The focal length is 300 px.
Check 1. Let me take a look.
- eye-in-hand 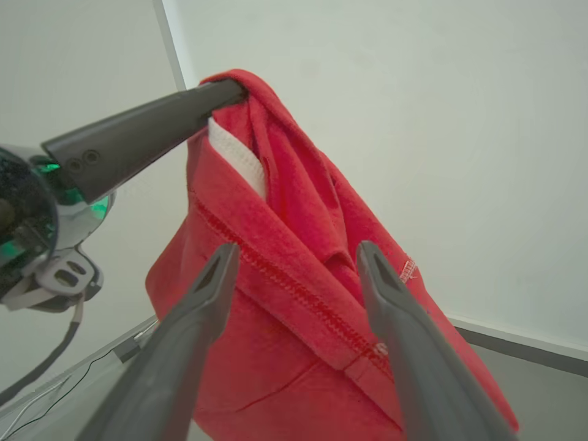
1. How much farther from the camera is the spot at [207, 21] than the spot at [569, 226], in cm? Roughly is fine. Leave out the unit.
35
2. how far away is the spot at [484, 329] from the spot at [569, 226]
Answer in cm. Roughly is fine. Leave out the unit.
27
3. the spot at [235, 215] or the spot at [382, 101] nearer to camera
spot at [235, 215]
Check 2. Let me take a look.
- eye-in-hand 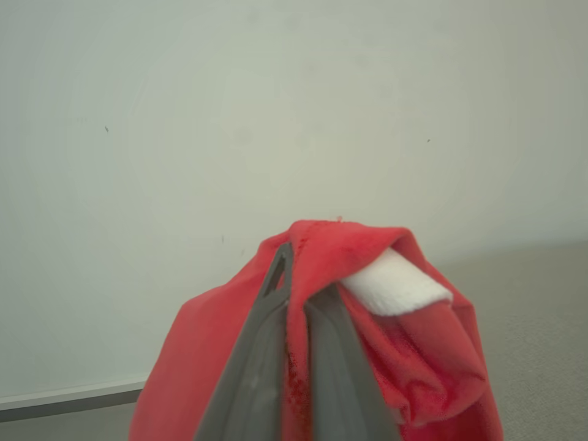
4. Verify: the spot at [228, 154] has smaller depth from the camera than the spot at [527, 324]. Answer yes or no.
no
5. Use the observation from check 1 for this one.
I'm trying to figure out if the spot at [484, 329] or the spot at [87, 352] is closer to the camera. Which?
spot at [484, 329]
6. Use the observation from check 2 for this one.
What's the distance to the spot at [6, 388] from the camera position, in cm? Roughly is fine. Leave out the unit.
60
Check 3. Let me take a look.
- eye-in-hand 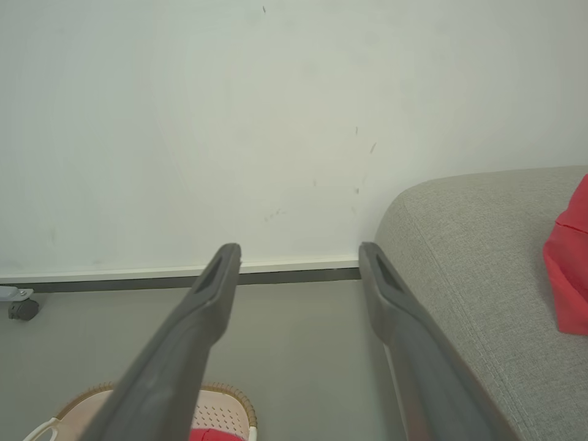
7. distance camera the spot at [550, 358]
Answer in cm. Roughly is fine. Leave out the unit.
20
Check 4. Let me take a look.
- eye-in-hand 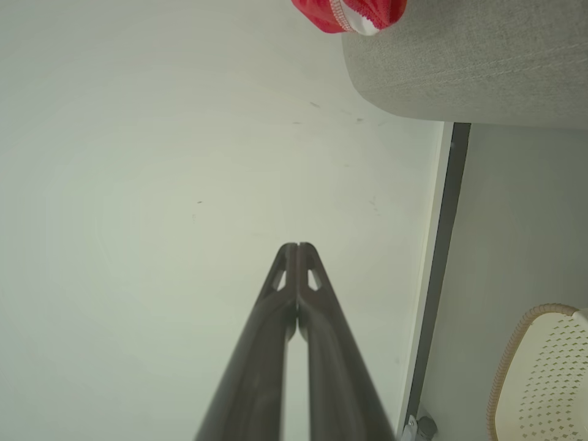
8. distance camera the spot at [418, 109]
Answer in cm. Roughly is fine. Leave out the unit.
34
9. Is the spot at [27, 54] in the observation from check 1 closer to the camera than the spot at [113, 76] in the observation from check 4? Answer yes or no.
no
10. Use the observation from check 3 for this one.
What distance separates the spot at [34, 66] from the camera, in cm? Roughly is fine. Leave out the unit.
57
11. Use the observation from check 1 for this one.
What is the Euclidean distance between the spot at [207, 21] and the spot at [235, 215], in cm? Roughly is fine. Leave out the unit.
86
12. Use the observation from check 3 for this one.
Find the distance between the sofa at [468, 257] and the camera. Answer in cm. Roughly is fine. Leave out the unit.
30
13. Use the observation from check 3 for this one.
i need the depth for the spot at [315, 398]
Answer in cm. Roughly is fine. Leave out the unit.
51
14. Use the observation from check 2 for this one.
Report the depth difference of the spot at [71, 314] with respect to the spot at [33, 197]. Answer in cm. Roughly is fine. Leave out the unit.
8
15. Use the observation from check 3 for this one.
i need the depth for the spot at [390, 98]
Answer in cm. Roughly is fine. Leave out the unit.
54
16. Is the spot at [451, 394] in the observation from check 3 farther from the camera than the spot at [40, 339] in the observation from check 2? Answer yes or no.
no
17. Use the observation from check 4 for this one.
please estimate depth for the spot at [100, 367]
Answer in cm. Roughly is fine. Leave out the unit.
77
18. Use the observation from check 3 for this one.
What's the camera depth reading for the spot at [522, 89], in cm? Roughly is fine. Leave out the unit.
51
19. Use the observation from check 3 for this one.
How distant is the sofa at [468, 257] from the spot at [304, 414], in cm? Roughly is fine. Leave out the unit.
39
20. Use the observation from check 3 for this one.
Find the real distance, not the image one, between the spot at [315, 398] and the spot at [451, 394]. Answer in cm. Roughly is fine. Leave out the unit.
54
